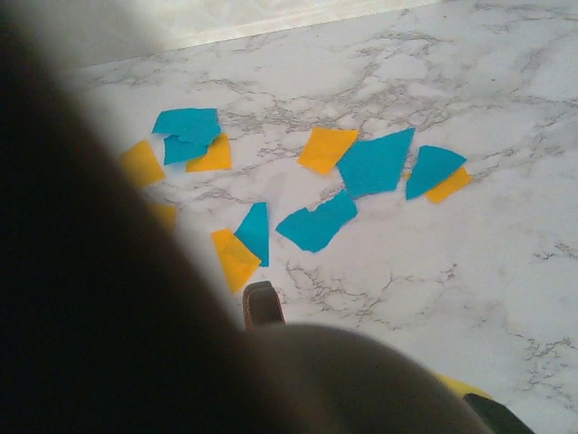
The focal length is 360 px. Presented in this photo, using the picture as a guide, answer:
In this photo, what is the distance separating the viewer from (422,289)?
29.8 cm

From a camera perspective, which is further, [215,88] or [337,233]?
[215,88]

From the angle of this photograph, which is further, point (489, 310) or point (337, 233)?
point (337, 233)

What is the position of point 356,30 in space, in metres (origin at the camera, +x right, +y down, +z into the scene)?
(0.086, -0.241, 0.449)

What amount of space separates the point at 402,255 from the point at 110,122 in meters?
0.392

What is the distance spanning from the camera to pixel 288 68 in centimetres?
44.0

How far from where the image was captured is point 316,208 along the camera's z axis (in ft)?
1.146

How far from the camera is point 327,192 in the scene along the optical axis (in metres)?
0.355

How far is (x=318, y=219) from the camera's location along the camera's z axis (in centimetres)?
34.3

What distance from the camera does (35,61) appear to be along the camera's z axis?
50.8 cm

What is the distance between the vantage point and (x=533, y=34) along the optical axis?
396mm

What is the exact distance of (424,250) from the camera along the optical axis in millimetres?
313

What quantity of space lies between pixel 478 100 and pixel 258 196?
9.90 inches

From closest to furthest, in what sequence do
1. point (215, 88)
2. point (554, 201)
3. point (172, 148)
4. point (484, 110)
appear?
point (554, 201) → point (484, 110) → point (172, 148) → point (215, 88)

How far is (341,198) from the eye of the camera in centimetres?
34.8

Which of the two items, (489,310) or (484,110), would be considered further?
(484,110)

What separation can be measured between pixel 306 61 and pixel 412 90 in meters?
0.135

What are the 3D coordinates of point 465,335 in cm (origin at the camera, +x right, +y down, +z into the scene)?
(13.9, 9.1, 27.7)

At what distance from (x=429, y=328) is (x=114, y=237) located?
317mm

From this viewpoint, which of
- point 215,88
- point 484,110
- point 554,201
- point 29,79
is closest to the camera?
point 554,201

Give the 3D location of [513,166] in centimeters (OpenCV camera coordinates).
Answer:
(21.1, -5.0, 33.2)

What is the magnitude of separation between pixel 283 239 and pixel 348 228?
0.205 ft

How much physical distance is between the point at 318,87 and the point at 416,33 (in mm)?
140
